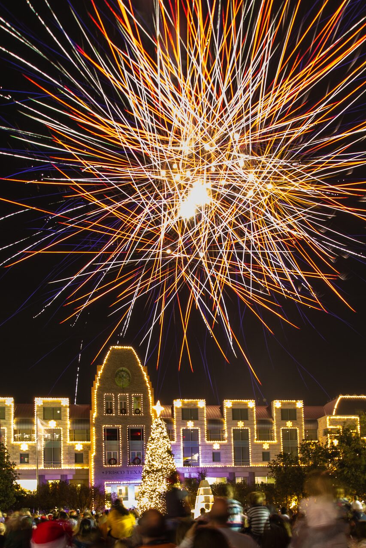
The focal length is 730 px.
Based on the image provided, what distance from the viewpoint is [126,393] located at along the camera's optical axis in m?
53.8

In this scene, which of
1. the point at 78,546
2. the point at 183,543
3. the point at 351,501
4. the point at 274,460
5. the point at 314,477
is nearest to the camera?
the point at 183,543

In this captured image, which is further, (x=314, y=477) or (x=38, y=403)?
(x=38, y=403)

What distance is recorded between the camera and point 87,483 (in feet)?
174

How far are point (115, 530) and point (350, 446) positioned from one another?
29.9 metres

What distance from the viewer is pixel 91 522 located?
45.2 ft

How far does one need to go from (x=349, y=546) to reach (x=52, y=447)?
48238 millimetres

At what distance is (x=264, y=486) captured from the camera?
49.9 meters

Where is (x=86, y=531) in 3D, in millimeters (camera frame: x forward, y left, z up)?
(9720, 1316, -3500)

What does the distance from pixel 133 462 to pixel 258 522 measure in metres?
45.7

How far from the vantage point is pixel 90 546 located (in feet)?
27.6

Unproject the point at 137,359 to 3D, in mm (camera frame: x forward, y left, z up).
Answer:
(54761, 3430, -6520)

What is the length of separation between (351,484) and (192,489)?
1493cm

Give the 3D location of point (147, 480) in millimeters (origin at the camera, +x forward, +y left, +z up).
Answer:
(47323, 2352, -13681)

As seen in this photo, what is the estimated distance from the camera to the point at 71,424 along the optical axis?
54734 millimetres

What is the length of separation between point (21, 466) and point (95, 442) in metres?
5.71

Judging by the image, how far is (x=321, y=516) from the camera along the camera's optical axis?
19.7 feet

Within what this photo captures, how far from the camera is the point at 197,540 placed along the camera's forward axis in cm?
428

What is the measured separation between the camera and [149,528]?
5.31 meters

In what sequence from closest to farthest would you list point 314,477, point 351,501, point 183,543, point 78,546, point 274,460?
point 183,543
point 314,477
point 78,546
point 351,501
point 274,460

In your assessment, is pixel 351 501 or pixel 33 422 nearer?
pixel 351 501

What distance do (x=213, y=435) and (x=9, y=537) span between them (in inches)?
1936

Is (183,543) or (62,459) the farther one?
(62,459)
